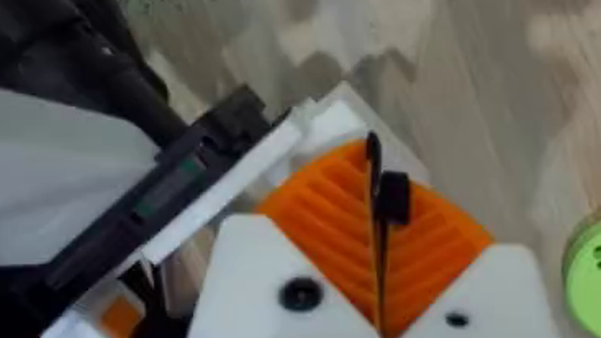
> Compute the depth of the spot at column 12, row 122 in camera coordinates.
I'd say 161 mm.
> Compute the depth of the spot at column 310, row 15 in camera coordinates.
I'd say 369 mm.
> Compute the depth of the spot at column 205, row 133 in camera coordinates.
I'd say 195 mm.
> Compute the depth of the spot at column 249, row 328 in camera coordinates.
I'd say 135 mm.
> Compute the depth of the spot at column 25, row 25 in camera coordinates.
I'd say 209 mm.
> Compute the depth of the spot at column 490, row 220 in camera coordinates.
I'd say 385 mm.
